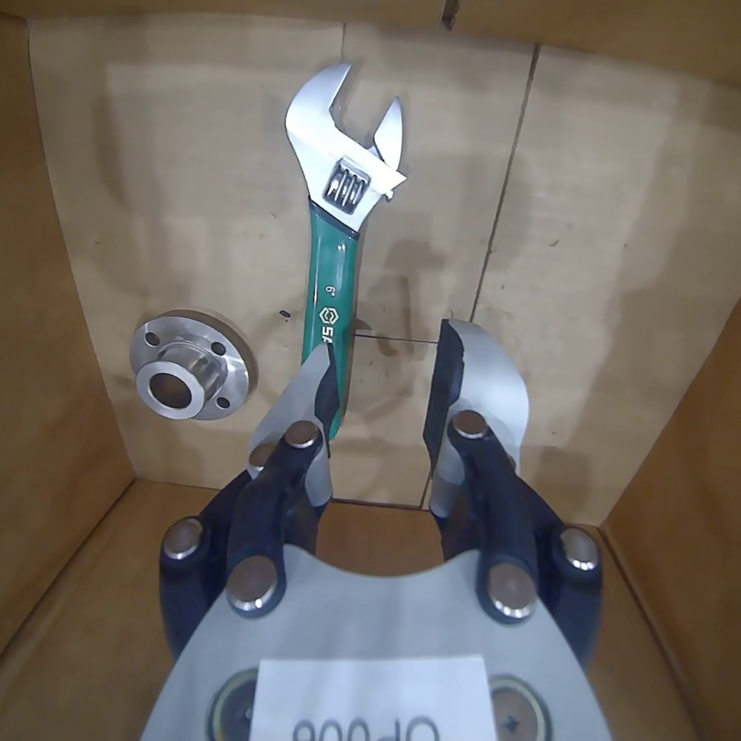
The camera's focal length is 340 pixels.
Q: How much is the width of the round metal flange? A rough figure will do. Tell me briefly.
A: About 0.06 m across.
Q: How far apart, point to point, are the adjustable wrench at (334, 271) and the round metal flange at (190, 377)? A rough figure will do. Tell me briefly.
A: It's about 0.08 m.
